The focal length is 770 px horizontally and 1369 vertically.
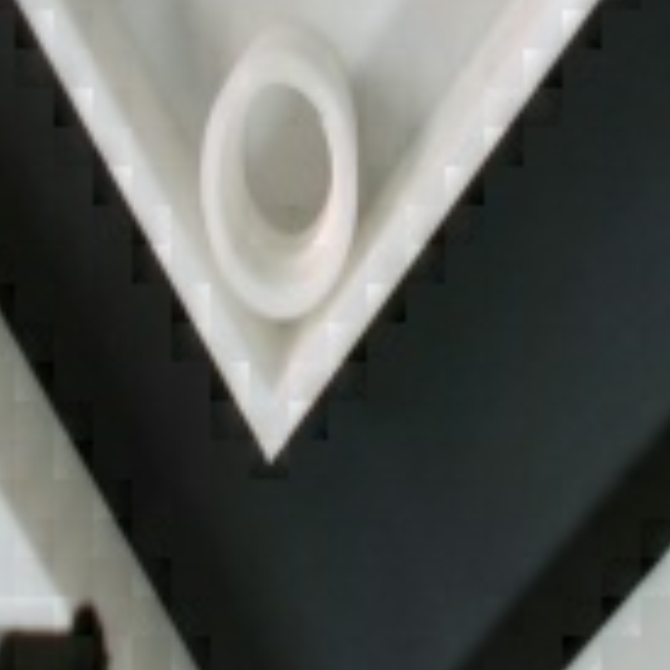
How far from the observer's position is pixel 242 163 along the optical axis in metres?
0.17

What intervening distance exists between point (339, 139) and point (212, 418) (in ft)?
0.21

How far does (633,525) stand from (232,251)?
0.12 metres

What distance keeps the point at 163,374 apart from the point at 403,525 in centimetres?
6.7

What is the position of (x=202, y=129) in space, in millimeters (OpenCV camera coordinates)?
(-31, -27, 183)

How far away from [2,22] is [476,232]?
0.12m

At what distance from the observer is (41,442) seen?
0.20 metres

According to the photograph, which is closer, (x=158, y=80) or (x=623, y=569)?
(x=158, y=80)

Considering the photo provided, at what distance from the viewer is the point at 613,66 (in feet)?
0.60

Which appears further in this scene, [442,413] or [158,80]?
[442,413]

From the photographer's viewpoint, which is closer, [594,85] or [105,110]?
[105,110]

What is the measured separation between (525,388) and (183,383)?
0.291 ft

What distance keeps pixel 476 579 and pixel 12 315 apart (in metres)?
0.13

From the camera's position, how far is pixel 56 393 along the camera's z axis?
0.20 metres

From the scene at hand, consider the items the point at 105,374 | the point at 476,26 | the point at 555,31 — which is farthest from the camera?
the point at 105,374

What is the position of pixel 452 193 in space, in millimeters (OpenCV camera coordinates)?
(24, -17, 159)

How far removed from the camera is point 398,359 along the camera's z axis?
0.652ft

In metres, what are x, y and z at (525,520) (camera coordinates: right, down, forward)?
(0.051, 0.028, 0.207)

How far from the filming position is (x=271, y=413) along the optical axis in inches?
6.66

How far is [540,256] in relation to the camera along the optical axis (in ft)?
0.63

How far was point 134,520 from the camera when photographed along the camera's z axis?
0.682 feet

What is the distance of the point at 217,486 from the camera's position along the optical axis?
8.10 inches

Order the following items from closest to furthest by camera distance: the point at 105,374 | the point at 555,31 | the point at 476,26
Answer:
the point at 555,31, the point at 476,26, the point at 105,374
